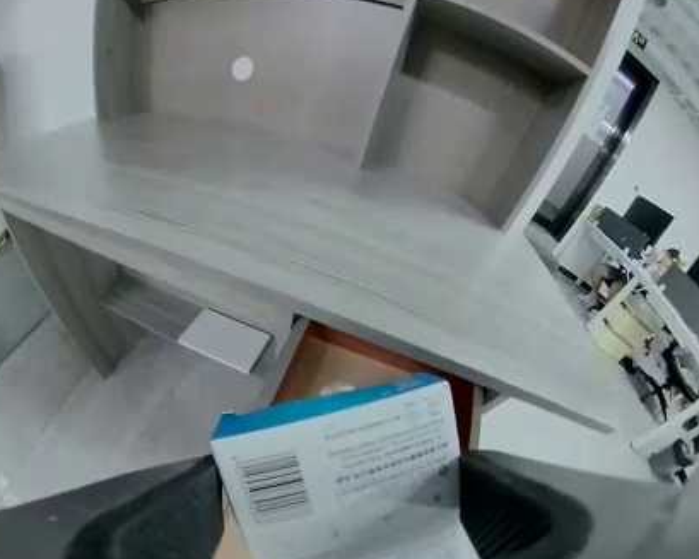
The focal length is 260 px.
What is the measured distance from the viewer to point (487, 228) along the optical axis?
0.38 m

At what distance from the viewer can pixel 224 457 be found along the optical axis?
0.188 ft

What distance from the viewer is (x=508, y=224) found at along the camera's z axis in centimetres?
39.1

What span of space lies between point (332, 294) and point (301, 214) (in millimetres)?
103

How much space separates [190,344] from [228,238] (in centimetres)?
53.0

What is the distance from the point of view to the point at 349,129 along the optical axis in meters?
0.49

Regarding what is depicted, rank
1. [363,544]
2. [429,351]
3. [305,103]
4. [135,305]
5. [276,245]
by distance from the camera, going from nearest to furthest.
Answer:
[363,544], [429,351], [276,245], [305,103], [135,305]

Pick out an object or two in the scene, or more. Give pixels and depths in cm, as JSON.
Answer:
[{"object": "open drawer", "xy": [366, 363], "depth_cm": 28.2}, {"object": "small box", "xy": [349, 510], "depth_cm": 6.0}]

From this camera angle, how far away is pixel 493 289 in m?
0.23

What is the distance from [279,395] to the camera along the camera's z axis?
0.663 feet

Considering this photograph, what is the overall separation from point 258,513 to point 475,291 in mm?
218

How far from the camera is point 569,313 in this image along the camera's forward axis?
0.856 ft

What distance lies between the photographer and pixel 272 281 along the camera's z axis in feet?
0.48

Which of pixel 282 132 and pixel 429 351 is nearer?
pixel 429 351

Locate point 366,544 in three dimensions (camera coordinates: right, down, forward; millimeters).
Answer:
(7, 86, 57)

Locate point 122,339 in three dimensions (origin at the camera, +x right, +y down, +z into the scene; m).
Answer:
(-0.796, 0.176, 0.702)

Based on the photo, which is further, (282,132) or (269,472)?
(282,132)
